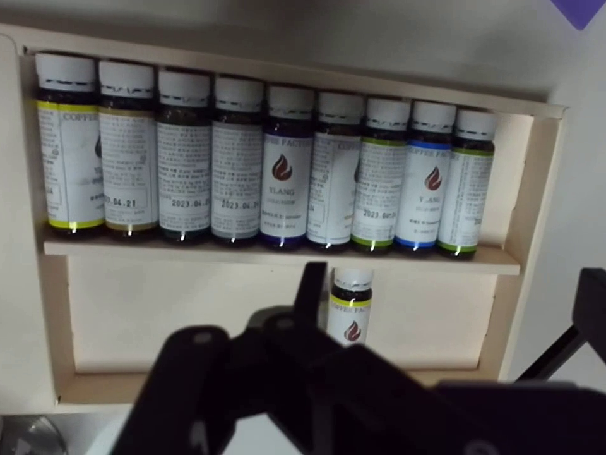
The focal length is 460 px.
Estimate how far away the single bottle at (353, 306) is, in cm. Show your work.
Real size ≈ 2.3 cm
Edges: (328, 304), (370, 309)
Apparent size = sqrt((370 - 328)^2 + (309 - 304)^2) = 42 px
Distance = focal length * real size / apparent size = 460 * 2.3 / 42 = 25.2 cm
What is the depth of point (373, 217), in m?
0.236
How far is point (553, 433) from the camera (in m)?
0.084
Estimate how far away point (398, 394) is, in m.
0.084
